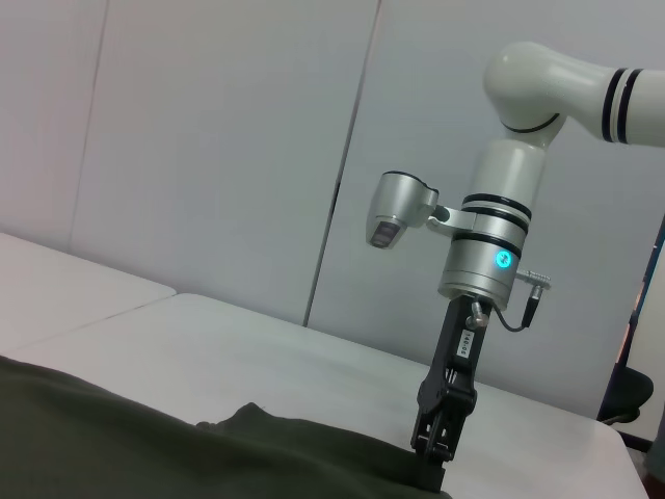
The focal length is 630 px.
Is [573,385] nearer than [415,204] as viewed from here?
No

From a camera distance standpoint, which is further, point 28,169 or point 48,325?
point 28,169

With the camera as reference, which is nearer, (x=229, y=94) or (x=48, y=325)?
(x=48, y=325)

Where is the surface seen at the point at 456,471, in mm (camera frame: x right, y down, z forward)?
(112, 187, 547)

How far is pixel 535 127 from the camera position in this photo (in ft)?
1.721

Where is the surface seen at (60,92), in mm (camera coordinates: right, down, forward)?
(-371, -227, 897)

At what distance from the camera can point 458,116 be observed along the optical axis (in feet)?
2.513

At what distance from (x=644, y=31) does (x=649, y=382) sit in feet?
4.813

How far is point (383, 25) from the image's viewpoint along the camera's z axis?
0.772 metres

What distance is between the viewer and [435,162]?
78.1cm

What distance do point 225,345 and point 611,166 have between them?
485 mm

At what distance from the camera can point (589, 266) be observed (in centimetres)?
75.5

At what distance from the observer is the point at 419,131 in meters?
0.781

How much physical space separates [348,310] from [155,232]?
0.296 m

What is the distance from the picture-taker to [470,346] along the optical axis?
0.480 metres

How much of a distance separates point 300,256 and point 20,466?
479 millimetres

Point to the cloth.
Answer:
(157, 448)

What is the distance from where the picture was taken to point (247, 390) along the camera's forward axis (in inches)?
24.07
